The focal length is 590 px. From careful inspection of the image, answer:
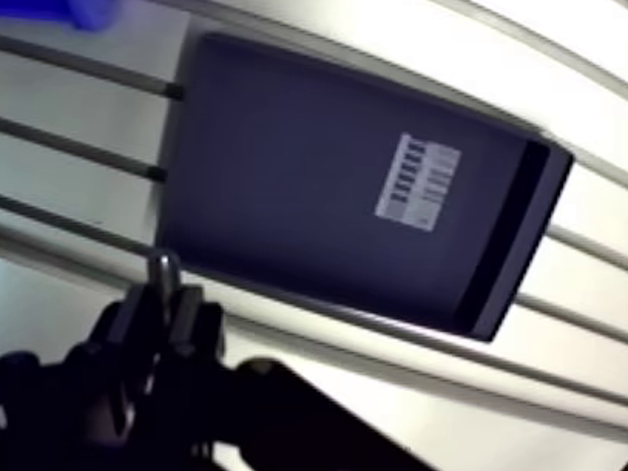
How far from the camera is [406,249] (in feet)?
1.141

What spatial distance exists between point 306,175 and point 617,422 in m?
0.327

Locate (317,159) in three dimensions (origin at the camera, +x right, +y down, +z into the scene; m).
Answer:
(0.002, -0.042, 0.326)

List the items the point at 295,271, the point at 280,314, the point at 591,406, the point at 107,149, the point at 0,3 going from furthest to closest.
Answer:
the point at 591,406
the point at 280,314
the point at 295,271
the point at 107,149
the point at 0,3

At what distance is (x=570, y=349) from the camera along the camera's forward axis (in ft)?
1.279

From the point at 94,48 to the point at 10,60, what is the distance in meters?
0.055

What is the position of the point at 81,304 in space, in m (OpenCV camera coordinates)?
(-0.147, 0.044, 0.353)

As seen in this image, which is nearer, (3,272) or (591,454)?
(3,272)

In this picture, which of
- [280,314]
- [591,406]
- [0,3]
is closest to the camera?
[0,3]

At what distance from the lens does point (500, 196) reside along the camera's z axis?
336 mm

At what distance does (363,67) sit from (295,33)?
4.1 cm

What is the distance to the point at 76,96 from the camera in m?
0.314

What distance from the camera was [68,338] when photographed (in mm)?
365

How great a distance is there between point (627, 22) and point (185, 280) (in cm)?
31.5

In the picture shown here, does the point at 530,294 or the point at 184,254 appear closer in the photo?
the point at 184,254

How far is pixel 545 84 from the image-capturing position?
1.038 feet

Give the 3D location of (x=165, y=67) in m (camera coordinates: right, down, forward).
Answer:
(-0.080, -0.093, 0.309)

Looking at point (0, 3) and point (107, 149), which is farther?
point (107, 149)

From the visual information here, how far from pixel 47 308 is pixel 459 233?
264mm

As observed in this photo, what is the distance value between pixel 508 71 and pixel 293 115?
0.408 ft

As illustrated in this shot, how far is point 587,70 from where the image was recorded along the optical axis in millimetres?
319

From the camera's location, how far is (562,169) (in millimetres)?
306

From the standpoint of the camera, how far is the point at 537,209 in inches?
12.43
